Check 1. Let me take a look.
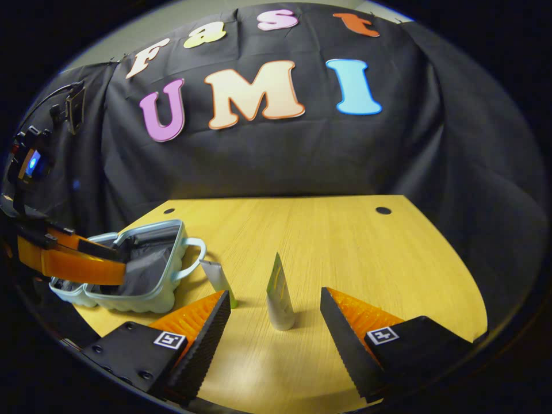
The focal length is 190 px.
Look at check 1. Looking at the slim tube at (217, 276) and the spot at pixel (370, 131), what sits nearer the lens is the slim tube at (217, 276).
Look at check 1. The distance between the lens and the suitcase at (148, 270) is 33.9cm.
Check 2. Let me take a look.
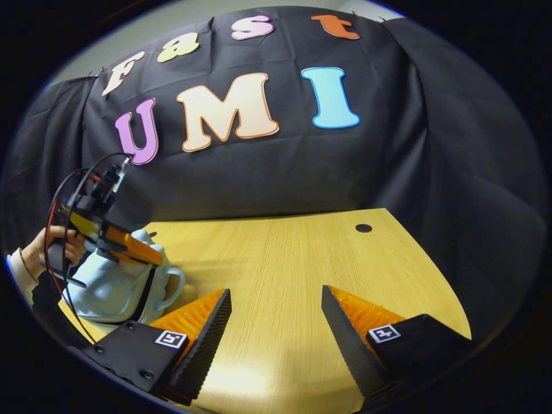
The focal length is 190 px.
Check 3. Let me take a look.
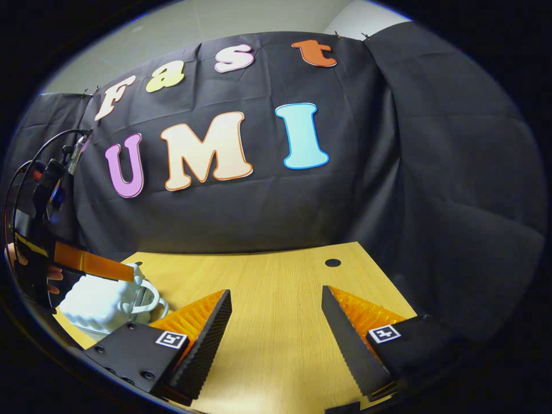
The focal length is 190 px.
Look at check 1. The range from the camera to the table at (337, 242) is 42.9cm.
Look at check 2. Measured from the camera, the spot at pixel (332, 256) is 45.9cm away.
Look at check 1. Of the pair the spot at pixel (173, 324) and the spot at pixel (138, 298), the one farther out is the spot at pixel (138, 298).
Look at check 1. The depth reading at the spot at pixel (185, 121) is 64.1cm.
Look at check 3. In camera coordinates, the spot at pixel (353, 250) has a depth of 65.6cm.
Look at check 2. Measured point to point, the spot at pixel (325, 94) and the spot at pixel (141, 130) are 76.2cm apart.
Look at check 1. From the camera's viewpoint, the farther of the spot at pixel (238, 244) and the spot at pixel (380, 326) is the spot at pixel (238, 244).
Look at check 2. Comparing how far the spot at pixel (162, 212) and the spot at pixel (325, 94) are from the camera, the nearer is the spot at pixel (325, 94).
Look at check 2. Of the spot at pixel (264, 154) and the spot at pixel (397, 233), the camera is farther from the spot at pixel (264, 154).
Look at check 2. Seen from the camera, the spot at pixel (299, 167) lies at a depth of 63.2cm.
